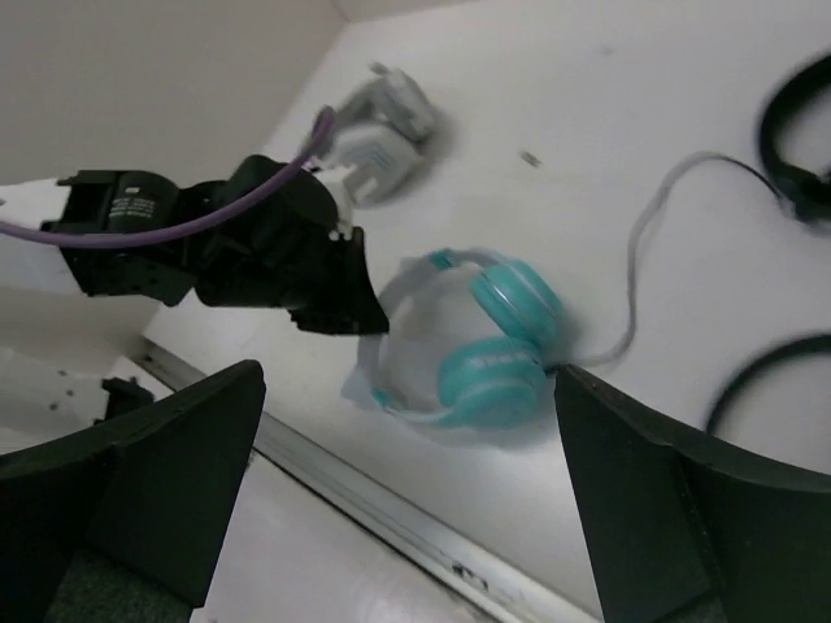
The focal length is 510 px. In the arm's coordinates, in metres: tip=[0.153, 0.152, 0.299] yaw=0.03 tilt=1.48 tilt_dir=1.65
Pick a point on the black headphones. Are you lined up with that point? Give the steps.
Black headphones: at (803, 187)
Going straight down, the gripper lands at: (633, 538)
Offset right in the image: about 0.181 m
Offset up in the image: about 0.222 m
Image right, in the arm's axes = (cos(yaw), sin(yaw)) = (cos(0.03), sin(0.03)) = (1.000, 0.030)
Image up, in the arm's axes = (-sin(yaw), cos(yaw)) = (-0.030, 1.000)
Move = offset right * image right + offset up * image up = 0.181 * (1.000, 0.030) + 0.222 * (-0.030, 1.000) = (0.174, 0.227) m
New position = tip + move = (0.153, 0.152) + (0.174, 0.227) = (0.327, 0.379) m
Length of the move = sqrt(0.174^2 + 0.227^2) = 0.286 m
Lined up (within 0.02 m)? 0.286 >= 0.02, so no
